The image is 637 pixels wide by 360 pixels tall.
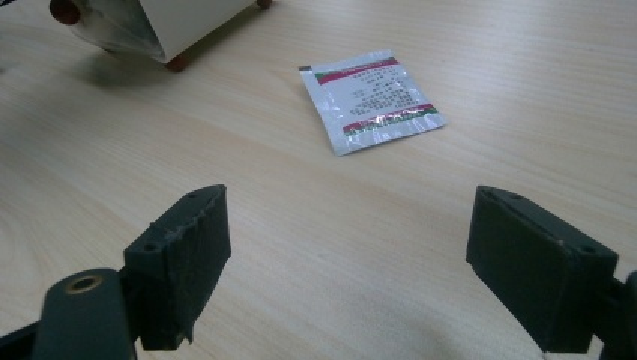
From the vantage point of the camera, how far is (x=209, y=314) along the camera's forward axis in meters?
0.14

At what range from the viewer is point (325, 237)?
0.16 metres

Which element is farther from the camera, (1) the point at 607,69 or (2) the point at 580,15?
(2) the point at 580,15

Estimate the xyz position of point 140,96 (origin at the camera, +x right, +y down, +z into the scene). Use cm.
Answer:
(-13.7, -6.4, 25.0)

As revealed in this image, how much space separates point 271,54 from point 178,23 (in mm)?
72

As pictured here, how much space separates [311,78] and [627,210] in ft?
0.60

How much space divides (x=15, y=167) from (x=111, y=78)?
0.328 ft

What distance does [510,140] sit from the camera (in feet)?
0.60

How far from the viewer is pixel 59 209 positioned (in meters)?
0.18

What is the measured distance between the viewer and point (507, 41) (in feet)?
0.81

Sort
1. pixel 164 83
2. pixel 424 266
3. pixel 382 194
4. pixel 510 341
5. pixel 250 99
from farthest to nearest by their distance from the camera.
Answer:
pixel 164 83, pixel 250 99, pixel 382 194, pixel 424 266, pixel 510 341

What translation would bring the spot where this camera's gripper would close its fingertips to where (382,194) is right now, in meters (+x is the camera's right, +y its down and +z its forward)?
(0.024, 0.001, 0.057)

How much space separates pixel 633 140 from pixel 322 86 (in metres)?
0.18

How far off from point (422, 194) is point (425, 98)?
71 mm

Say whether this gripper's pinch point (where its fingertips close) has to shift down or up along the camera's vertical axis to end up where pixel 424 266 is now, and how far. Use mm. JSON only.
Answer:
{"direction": "down", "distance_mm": 31}

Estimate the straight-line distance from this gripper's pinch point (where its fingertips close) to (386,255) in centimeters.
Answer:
5.0

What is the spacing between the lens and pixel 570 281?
0.06m

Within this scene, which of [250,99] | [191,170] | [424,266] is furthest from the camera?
[250,99]

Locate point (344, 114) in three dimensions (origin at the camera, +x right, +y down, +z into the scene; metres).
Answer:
(0.016, -0.040, 0.200)

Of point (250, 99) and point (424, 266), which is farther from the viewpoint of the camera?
point (250, 99)

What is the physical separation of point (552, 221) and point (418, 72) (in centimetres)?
18.3

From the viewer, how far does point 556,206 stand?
0.507 feet

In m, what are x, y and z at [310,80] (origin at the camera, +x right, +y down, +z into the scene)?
(-0.005, -0.067, 0.221)

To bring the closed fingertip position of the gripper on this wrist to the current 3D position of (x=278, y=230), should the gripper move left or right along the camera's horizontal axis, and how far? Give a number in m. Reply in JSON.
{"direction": "left", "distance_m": 0.028}

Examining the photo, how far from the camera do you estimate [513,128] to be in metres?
0.19

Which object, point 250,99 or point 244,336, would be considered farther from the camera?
point 250,99

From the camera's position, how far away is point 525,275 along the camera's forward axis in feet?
0.24
